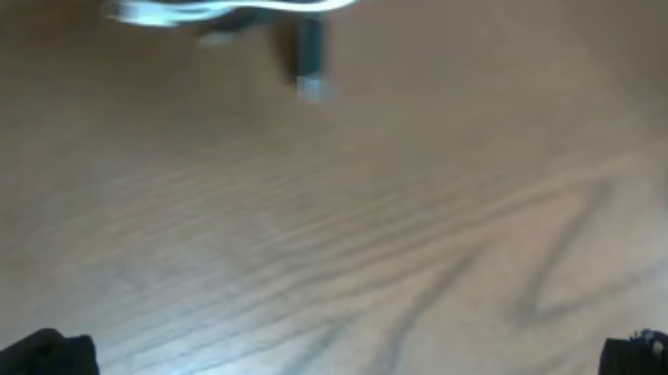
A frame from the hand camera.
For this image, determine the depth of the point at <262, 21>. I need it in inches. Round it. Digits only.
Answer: 12
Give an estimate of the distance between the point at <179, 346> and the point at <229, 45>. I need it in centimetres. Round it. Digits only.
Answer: 14
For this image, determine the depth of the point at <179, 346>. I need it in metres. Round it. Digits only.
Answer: 0.28
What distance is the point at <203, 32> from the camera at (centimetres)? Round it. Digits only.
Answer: 29
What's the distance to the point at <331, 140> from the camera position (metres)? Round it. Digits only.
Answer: 0.31
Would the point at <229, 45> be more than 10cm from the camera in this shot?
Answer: Yes
